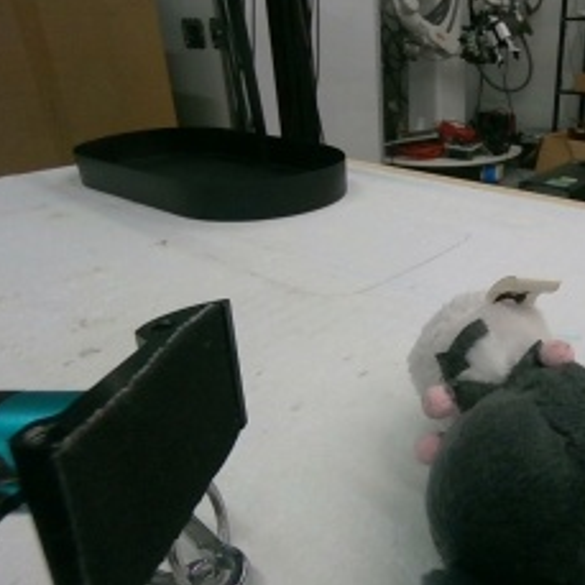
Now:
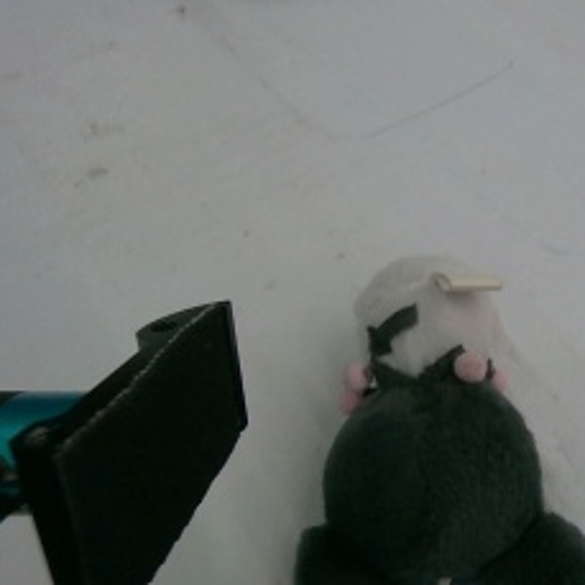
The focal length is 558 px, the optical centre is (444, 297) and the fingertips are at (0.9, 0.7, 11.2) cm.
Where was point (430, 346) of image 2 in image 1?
[511, 345]
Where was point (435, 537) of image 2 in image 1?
out of view
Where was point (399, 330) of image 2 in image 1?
[473, 342]
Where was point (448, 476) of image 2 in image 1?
out of view
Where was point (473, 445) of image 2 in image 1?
out of view
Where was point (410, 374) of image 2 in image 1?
[497, 379]
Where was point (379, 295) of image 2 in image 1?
[438, 328]
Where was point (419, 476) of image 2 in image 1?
[555, 435]
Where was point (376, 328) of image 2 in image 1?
[446, 351]
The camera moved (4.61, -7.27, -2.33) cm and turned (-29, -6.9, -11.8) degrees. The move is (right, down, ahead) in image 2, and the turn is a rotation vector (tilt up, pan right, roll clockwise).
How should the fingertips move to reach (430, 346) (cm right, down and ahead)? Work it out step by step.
In image 1: (511, 345)
Lens distortion: small
Without the rotation = (511, 345) rotated by (29, 6.9, 11.8) degrees = (609, 70)
Disparity in y = 70 - 346 = -276 px
Pixels from centre = 70 - 297 = -227 px
Depth = (focal length × move down - pixels from centre × move ahead) / disparity = (558 × (-7.27) - (-227) × (-2.33)) / (-276) = (-4056.66 - 528.91) / (-276) = -4585.57 / (-276) = 16.6 cm
Right of the camera = (x - centre x) × depth / focal length = (430 - 444) × 16.6 / 558 = -0.4 cm
Down from the camera = (y - centre y) × depth / focal length = (346 - 297) × 16.6 / 558 = 1.5 cm
From the fingertips = (right, down, depth) - fingertips = (-0.4, 1.5, 16.6) - (0.9, 0.7, 11.2) = (-1.3, 0.8, 5.4) cm
Would the fingertips close on that exact spot? no
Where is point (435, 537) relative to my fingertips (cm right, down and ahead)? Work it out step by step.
In image 1: out of view, so can't triangulate
Depth by eye ≈ 13.9 cm
Right of the camera = (x - centre x) × depth / focal length = (435 - 444) × 13.9 / 558 = -0.2 cm
Down from the camera = (y - centre y) × depth / focal length = (537 - 297) × 13.9 / 558 = 6.0 cm
From the fingertips = (right, down, depth) - fingertips = (-0.2, 6.0, 13.9) - (0.9, 0.7, 11.2) = (-1.1, 5.3, 2.7) cm
Would the fingertips close on that exact spot? no
